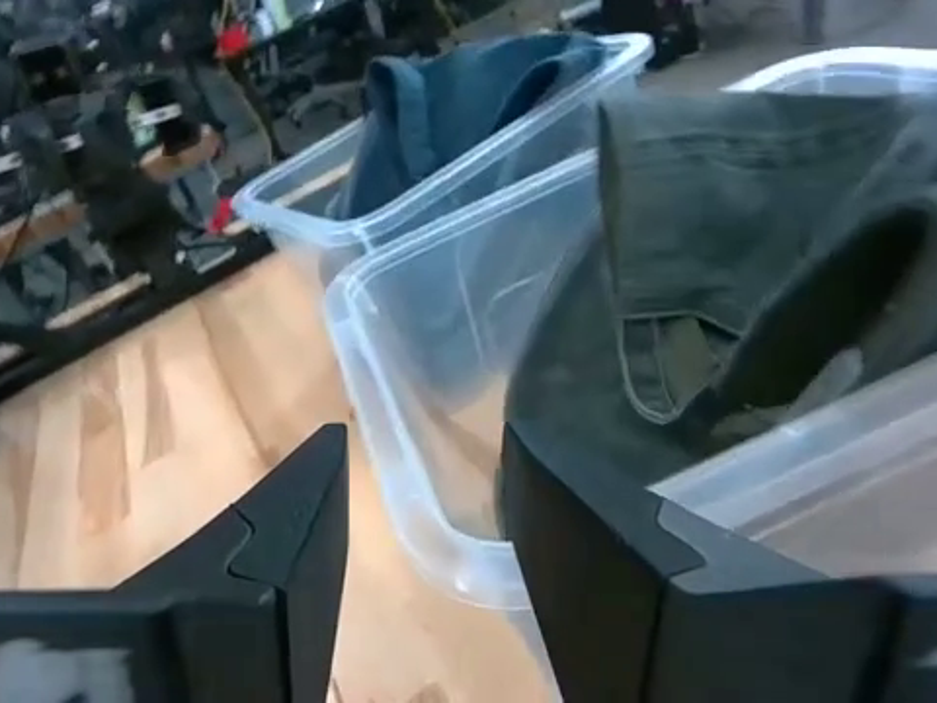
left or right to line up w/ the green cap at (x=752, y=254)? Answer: right
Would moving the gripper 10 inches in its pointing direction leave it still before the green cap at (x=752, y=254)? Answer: no
